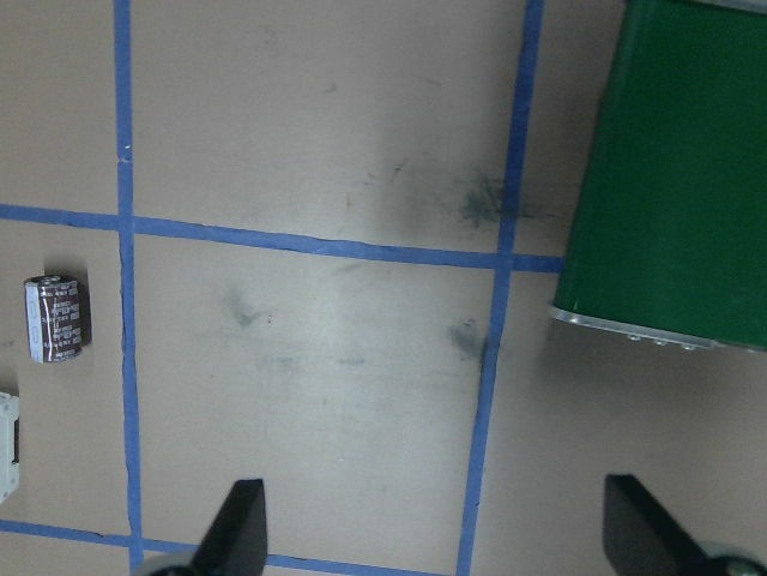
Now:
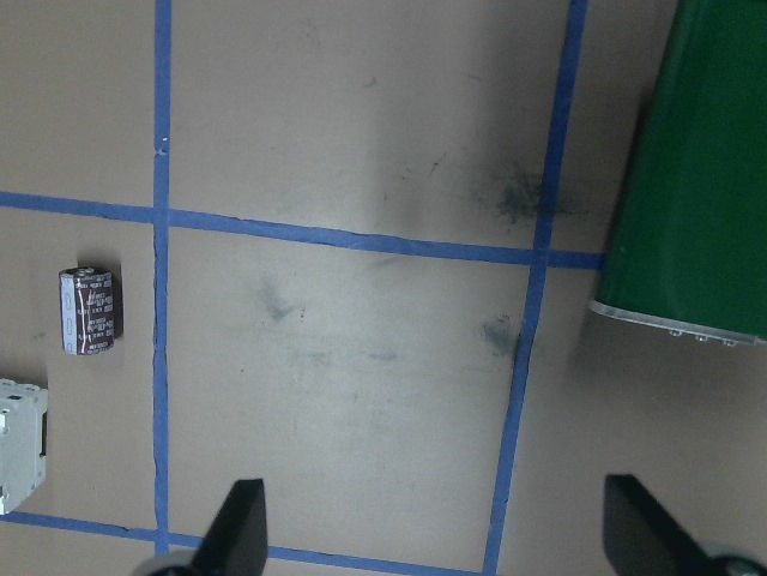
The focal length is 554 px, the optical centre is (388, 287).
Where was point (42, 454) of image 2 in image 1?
[15, 461]
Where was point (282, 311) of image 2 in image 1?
[249, 317]
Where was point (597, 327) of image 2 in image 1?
[561, 331]
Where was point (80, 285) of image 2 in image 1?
[45, 293]
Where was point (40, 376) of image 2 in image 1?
[10, 383]
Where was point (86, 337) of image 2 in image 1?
[53, 345]
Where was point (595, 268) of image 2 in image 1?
[558, 271]
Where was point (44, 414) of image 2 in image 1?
[16, 421]
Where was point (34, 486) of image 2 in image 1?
[7, 493]
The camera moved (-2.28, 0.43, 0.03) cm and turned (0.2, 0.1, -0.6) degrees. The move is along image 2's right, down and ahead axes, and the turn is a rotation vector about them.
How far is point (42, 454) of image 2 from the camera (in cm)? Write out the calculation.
Same point in image 1: (15, 461)
Lens distortion: small
With the camera's turn undone = (15, 461) rotated by (-0.2, -0.1, 0.6) degrees = (11, 459)
Shift in x = 11 - 42 = -31 px
Pixels from centre = 11 - 388 = -377 px
Depth = (focal length * move right - pixels from centre * move ahead) / shift = (554 * (-2.28) - (-377) * 0.03) / (-31) = (-1263.12 - (-11.31)) / (-31) = -1251.81 / (-31) = 40.4 cm
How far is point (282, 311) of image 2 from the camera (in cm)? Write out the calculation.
Same point in image 1: (249, 317)
Lens distortion: small
With the camera's turn undone = (249, 317) rotated by (-0.2, -0.1, 0.6) degrees = (248, 317)
Shift in x = 248 - 282 = -34 px
Pixels from centre = 248 - 388 = -140 px
Depth = (focal length * move right - pixels from centre * move ahead) / shift = (554 * (-2.28) - (-140) * 0.03) / (-34) = (-1263.12 - (-4.2)) / (-34) = -1258.92 / (-34) = 37.0 cm
